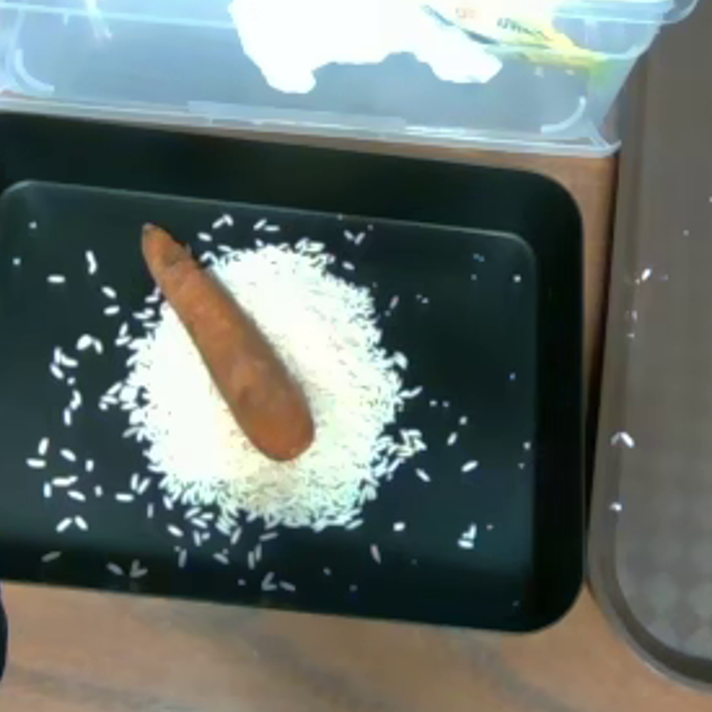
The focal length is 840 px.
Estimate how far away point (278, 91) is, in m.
0.400
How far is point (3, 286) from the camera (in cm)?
36.5
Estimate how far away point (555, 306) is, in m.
0.370
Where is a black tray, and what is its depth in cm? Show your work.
Pixel: (47, 190)
Edge pixels: (191, 596), (239, 140)
Size in pixels = √((239 − 191)² + (596 − 140)²) = 459 px
Actual size ≈ 19.1 cm
Depth = focal length × actual size ÷ size in pixels = 840 × 19.1 ÷ 459 = 35.0 cm
